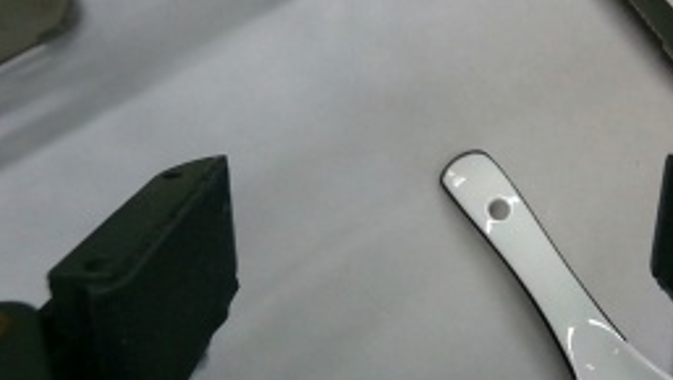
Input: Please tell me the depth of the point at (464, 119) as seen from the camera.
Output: 175mm from the camera.
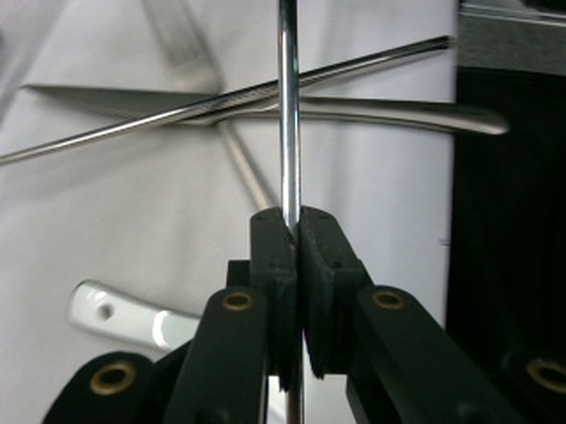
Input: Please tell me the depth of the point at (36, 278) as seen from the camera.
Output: 156mm from the camera.
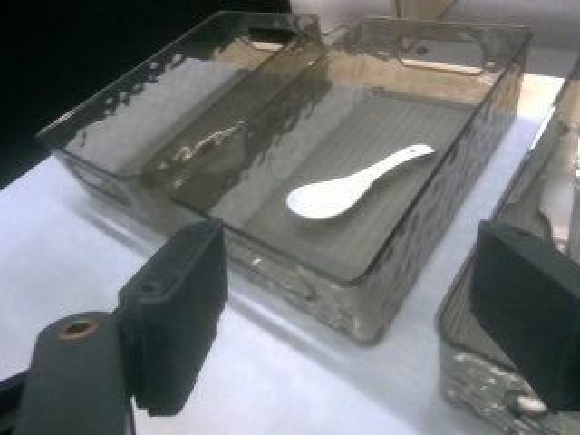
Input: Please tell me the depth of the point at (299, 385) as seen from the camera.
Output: 238mm from the camera.
